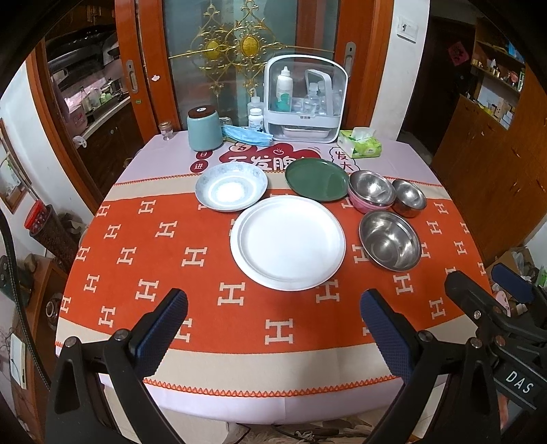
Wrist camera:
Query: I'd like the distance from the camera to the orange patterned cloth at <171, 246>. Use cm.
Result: 41 centimetres.
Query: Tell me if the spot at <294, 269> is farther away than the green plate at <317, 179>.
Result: No.
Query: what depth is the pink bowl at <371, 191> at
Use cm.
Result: 48 centimetres.
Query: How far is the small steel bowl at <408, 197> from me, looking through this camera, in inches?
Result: 19 inches.
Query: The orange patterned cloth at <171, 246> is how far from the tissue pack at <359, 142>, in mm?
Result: 621 millimetres.
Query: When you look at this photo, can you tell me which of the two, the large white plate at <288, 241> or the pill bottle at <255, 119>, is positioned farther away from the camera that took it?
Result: The pill bottle.
